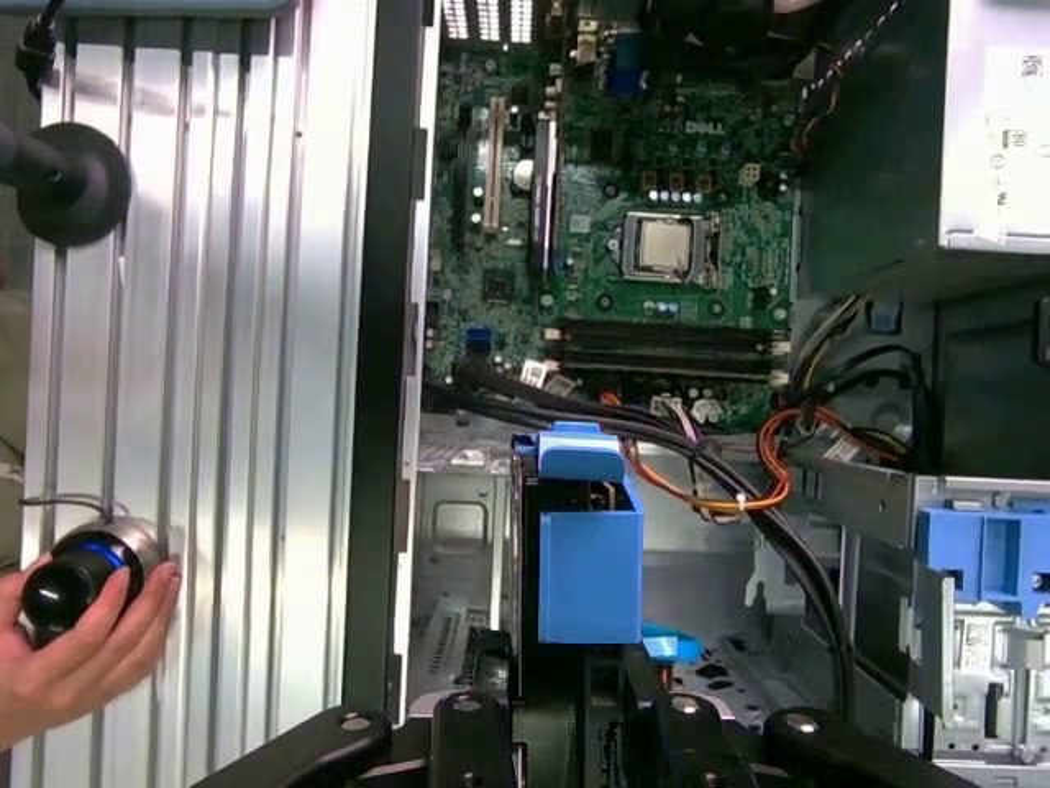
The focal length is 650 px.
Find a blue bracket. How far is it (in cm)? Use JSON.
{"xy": [993, 550], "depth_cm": 28.6}
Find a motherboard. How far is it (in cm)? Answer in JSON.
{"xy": [614, 217], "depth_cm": 43.1}
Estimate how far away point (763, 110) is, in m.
0.432
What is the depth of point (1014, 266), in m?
0.318
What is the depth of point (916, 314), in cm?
44.4
